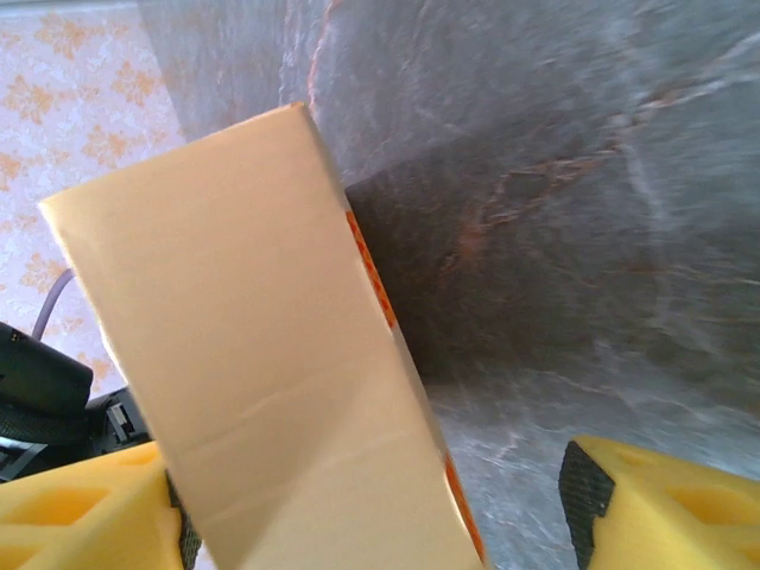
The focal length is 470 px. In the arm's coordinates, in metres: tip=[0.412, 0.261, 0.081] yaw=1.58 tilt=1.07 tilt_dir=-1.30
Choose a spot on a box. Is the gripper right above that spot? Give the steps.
Box: at (261, 356)
Going straight down, the gripper lands at: (595, 346)
Offset right in the picture ≈ -0.011 m
Offset up in the picture ≈ 0.029 m (as if seen from straight overhead; perspective puts the point's pixel below the landing spot)
Picture right, in the arm's axes = (cos(yaw), sin(yaw)) = (cos(1.58), sin(1.58)) = (-0.009, 1.000)
Picture up, in the arm's axes = (-sin(yaw), cos(yaw)) = (-1.000, -0.009)
Move = offset right · picture right + offset up · picture up = -0.011 · (-0.009, 1.000) + 0.029 · (-1.000, -0.009) = (-0.029, -0.011) m
New position = tip + move = (0.412, 0.261) + (-0.029, -0.011) = (0.383, 0.250) m
Distance to move = √((-0.029)² + (-0.011)²) = 0.031 m
Lined up (within 0.02 m)? 0.031 ≥ 0.02, so no
